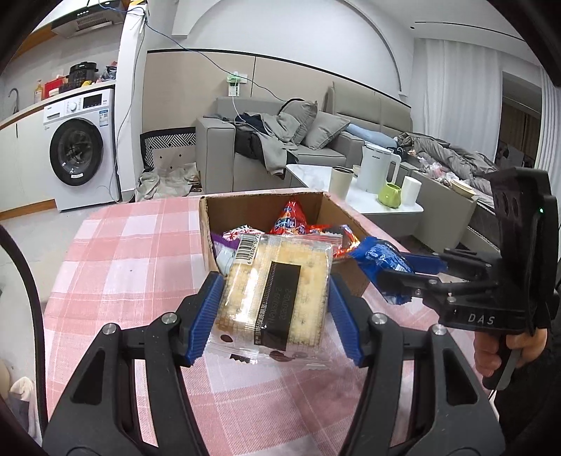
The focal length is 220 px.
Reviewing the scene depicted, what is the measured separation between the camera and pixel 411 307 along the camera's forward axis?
338mm

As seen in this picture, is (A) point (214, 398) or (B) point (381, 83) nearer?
(A) point (214, 398)

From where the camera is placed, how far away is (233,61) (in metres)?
1.966

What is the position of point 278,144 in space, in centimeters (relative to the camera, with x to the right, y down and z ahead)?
(3.8, -64.9, 176.2)

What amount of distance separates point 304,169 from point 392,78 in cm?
344.5

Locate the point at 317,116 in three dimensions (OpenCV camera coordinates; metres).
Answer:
(0.495, -1.214, 2.268)

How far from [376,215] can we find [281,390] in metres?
0.995

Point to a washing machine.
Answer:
(81, 147)

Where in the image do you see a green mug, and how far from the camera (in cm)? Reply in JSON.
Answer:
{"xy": [389, 195], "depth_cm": 107.4}

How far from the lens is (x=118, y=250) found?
1.275 feet

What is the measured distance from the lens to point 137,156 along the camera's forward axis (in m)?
1.820

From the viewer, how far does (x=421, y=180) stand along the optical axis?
4.172ft

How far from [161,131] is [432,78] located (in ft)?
15.388

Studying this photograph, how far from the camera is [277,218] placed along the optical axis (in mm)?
406

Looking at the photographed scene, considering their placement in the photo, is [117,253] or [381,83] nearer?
[117,253]

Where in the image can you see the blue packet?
[379,256]

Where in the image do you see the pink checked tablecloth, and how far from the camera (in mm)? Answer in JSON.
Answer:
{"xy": [133, 260], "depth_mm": 376}

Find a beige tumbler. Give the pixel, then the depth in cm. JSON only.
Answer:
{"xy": [340, 182], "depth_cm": 97.4}

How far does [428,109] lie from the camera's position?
9.707ft

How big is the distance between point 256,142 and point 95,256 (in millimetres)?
1523

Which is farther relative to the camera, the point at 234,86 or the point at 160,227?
the point at 234,86

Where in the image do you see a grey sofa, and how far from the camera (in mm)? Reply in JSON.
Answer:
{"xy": [217, 147], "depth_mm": 1601}

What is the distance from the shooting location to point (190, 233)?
1.598 ft
